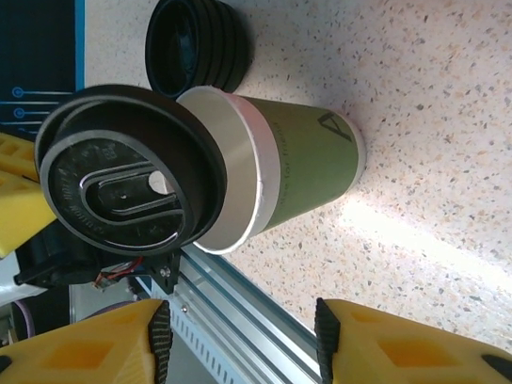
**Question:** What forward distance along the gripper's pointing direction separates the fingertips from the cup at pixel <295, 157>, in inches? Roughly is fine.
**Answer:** Depth-wise, along the approach, the cup at pixel <295, 157> lies in front of the fingers by 4 inches.

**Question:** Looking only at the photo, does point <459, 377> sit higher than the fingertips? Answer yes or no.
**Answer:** No.

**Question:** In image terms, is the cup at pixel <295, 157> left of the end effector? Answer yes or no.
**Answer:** No.

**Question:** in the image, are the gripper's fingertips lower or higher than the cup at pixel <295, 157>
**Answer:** The gripper's fingertips are lower in the image.

